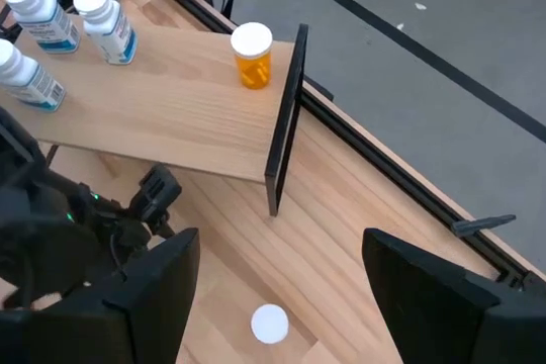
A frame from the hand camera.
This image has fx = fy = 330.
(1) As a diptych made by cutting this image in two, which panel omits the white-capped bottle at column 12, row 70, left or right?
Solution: Right.
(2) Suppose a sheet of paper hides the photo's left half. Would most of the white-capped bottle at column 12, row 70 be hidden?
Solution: Yes.
